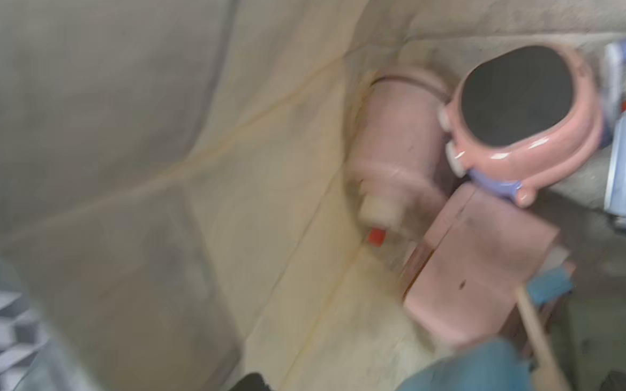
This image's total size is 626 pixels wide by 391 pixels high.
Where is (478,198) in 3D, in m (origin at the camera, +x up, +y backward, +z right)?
(-0.002, -0.179, 0.089)

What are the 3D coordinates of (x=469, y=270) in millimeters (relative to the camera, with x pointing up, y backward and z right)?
(-35, -170, 79)

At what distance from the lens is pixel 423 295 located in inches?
7.00

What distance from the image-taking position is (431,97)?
0.640 ft

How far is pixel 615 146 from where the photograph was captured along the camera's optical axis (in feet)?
0.47

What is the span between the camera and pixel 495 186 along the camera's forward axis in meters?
0.17

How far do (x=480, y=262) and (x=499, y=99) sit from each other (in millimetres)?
77

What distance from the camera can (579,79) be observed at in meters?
0.14

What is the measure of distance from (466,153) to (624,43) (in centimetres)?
9.9

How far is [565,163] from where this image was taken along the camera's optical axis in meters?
0.15

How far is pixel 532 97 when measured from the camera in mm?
152

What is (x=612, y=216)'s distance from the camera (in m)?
0.16

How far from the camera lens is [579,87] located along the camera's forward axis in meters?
0.14

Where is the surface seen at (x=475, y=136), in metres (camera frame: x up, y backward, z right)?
(0.027, -0.165, 0.081)
